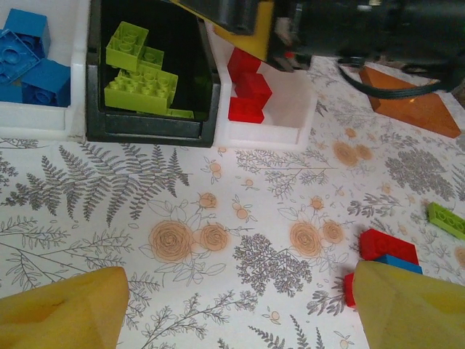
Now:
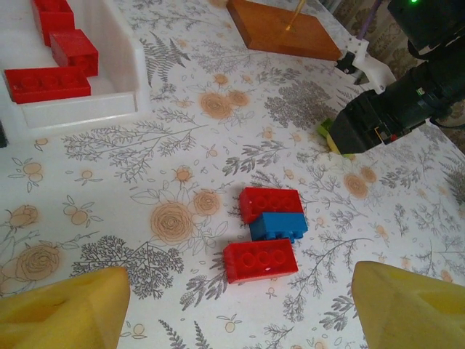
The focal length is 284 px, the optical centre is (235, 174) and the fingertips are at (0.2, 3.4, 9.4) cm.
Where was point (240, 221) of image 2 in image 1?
[358, 256]
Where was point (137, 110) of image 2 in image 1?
[297, 143]
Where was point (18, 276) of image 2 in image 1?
[201, 243]
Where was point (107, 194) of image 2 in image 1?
[261, 202]
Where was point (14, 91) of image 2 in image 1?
[229, 111]
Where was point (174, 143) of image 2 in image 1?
[312, 176]
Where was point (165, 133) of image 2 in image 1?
[305, 166]
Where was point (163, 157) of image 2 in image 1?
[303, 185]
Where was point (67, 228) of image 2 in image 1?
[234, 219]
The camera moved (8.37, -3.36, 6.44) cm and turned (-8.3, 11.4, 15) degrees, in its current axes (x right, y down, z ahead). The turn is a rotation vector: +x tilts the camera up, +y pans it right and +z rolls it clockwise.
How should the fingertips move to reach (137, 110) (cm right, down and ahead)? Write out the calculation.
In image 1: (297, 143)
Lens distortion: small
Without the rotation = (297, 143) rotated by (8.3, -11.4, -15) degrees = (225, 94)
Parallax in x = 225 - 137 = 88 px
Pixels from centre = 225 - 235 = -10 px
Depth = (focal length * move right - pixels from centre * move ahead) / parallax = (284 * 8.37 - (-10) * 6.44) / 88 = (2377.08 - (-64.4)) / 88 = 2441.48 / 88 = 27.7 cm
Right of the camera ≈ -9.6 cm
Down from the camera ≈ -6.4 cm
From the fingertips = (right, down, depth) - fingertips = (-9.6, -6.4, 27.7) - (0.2, 3.4, 9.4) = (-9.8, -9.8, 18.3) cm
Between the fingers? no
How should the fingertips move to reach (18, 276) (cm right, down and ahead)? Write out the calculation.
In image 1: (201, 243)
Lens distortion: small
Without the rotation = (201, 243) rotated by (8.3, -11.4, -15) degrees = (158, 217)
Parallax in x = 158 - 18 = 140 px
Pixels from centre = 158 - 235 = -77 px
Depth = (focal length * move right - pixels from centre * move ahead) / parallax = (284 * 8.37 - (-77) * 6.44) / 140 = (2377.08 - (-495.88)) / 140 = 2872.96 / 140 = 20.5 cm
Right of the camera ≈ -15.8 cm
Down from the camera ≈ 7.5 cm
From the fingertips = (right, down, depth) - fingertips = (-15.8, 7.5, 20.5) - (0.2, 3.4, 9.4) = (-16.0, 4.1, 11.1) cm
Between the fingers? no
